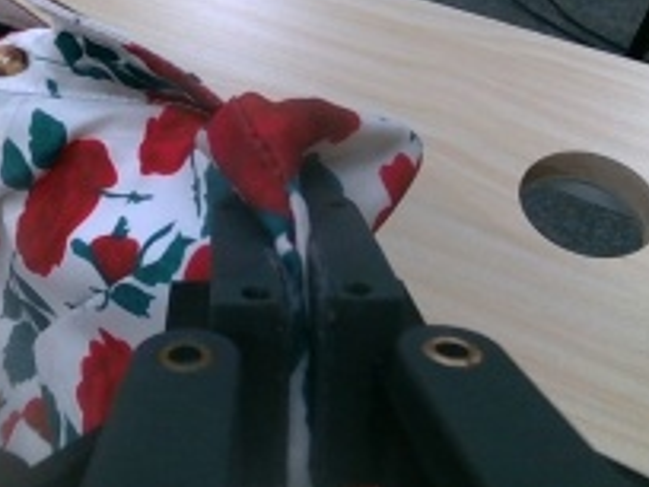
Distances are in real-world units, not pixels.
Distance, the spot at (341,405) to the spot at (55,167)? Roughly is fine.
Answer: 11 cm
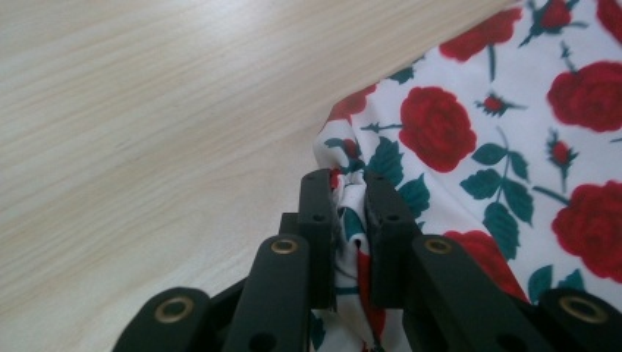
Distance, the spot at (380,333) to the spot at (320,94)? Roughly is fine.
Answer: 11 cm
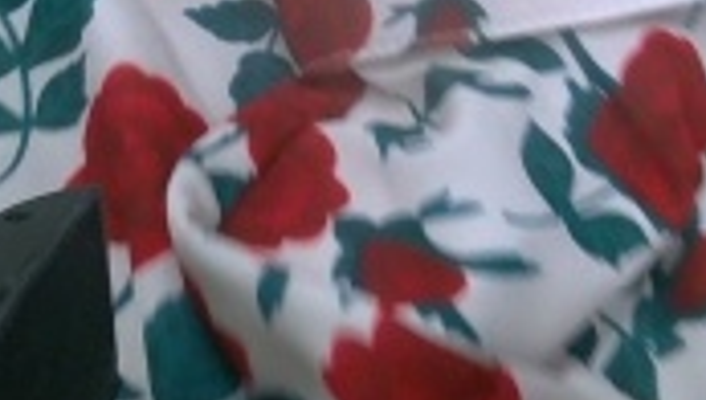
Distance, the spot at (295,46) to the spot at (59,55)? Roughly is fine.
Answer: 4 cm
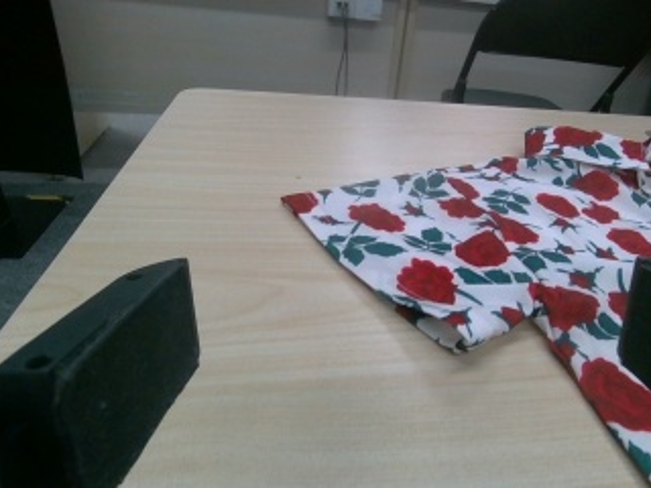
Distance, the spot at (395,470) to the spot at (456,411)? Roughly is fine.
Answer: 4 cm
